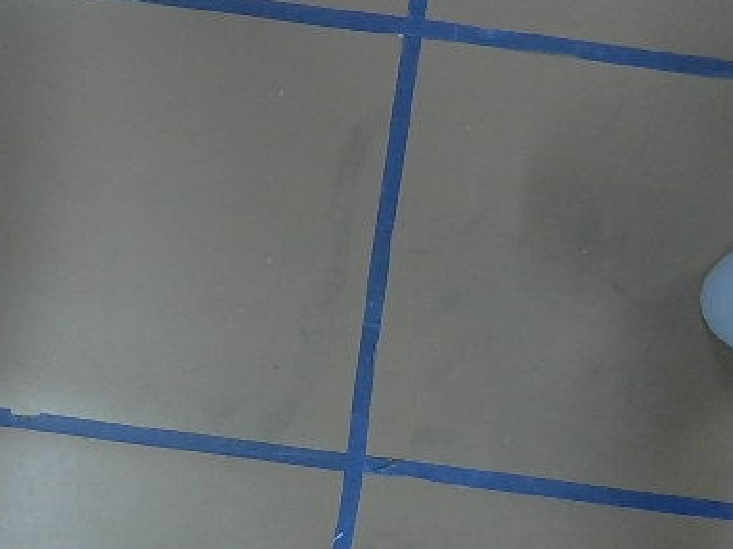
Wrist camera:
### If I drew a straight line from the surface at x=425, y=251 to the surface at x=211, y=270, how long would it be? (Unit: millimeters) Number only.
116

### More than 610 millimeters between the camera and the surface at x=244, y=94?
no

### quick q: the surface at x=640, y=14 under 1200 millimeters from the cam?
yes

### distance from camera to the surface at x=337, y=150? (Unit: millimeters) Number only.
484

